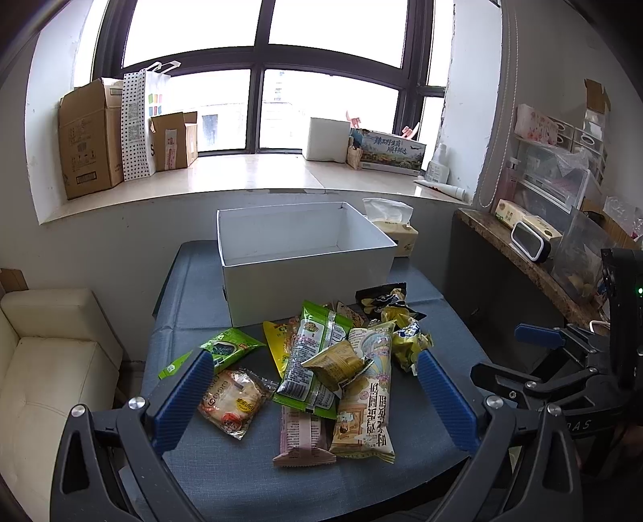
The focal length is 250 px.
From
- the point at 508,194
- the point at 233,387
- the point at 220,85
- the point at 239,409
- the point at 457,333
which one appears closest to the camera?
the point at 239,409

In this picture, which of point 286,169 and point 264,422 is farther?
point 286,169

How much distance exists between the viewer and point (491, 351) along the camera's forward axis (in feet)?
3.771

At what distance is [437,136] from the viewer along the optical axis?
0.822 metres

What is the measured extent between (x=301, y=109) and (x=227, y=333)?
1.019 metres

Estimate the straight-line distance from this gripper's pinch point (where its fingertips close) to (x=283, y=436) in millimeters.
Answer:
194

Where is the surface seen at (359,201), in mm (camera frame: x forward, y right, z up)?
(635, 112, 207)

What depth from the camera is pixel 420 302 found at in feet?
1.571

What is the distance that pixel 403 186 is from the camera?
74.3 cm

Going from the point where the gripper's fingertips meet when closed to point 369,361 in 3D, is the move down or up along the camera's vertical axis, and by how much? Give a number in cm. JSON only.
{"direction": "down", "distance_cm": 6.7}

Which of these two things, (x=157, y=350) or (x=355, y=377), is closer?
(x=355, y=377)

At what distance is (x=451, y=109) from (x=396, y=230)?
66.3cm

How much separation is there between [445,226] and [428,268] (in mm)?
177

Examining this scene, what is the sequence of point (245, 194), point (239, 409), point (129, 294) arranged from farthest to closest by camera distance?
point (129, 294)
point (245, 194)
point (239, 409)

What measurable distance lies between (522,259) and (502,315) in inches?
36.14

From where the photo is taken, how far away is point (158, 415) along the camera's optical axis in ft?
0.202

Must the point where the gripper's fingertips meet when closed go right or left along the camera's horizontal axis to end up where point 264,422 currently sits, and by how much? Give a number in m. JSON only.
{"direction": "left", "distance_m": 0.065}

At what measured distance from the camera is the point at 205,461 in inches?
8.14

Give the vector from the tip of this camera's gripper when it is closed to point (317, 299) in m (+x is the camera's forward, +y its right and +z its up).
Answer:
(0.281, 0.000, -0.001)

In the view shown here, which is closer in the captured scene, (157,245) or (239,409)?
(239,409)

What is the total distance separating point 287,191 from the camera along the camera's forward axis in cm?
57.5

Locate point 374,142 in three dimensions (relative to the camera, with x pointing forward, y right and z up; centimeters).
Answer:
(82.3, 21.7, 51.7)

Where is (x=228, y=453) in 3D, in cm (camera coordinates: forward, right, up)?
(22.1, -10.4, -20.5)

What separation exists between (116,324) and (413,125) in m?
1.548

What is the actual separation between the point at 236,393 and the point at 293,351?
9.2 centimetres

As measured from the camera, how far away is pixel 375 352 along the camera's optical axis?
29.3 cm

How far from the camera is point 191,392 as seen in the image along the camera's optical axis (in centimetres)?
8.5
